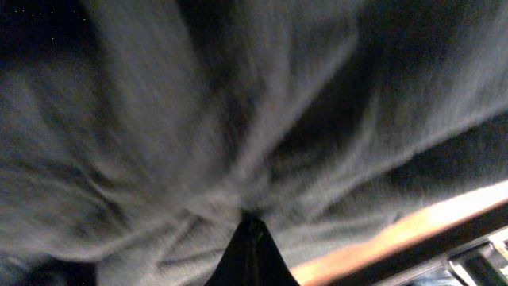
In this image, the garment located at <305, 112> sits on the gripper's right.
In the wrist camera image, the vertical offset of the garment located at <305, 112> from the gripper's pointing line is 4.7 cm up.
